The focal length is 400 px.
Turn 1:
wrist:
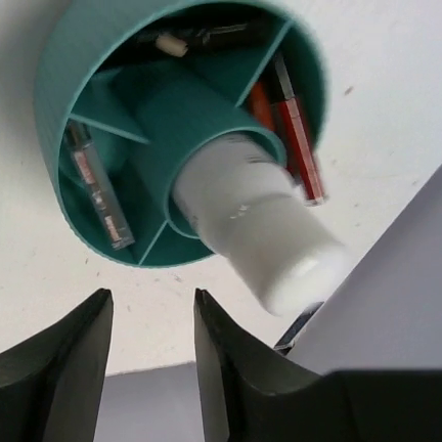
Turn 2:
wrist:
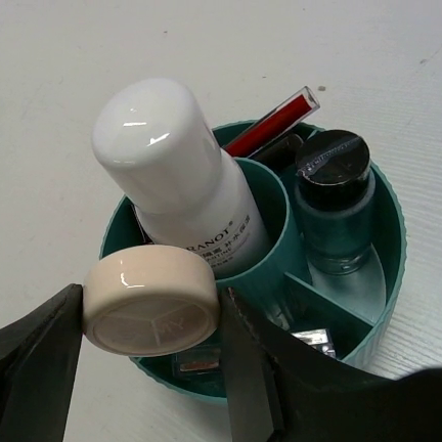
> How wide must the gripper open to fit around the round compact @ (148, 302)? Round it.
Roughly 4 centimetres
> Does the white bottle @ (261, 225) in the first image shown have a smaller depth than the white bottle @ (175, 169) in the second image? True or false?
False
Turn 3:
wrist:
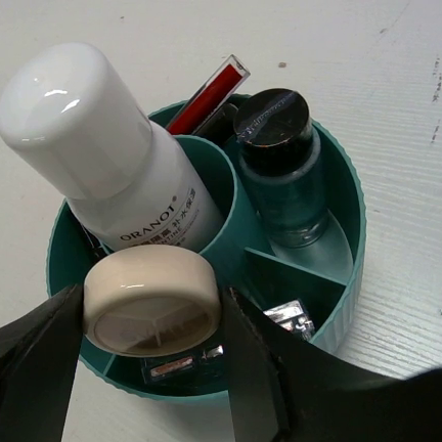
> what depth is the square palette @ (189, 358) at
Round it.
Roughly 17 centimetres
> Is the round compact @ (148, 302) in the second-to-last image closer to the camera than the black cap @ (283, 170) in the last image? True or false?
True
